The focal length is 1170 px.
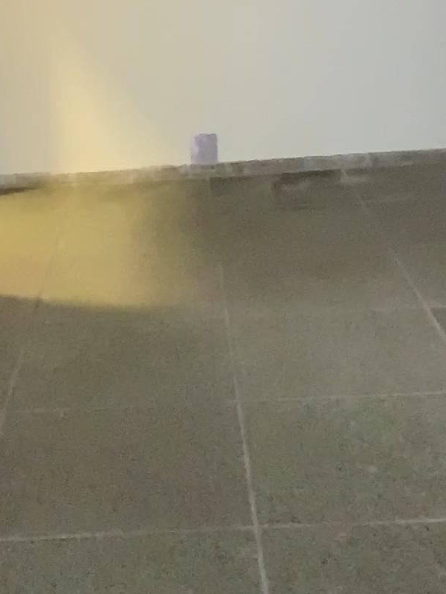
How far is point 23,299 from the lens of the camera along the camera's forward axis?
4261 mm

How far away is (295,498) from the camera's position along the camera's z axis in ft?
9.57

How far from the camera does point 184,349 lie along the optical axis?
3.81 metres

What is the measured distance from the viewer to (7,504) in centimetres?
293

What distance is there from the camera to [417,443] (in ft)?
10.4
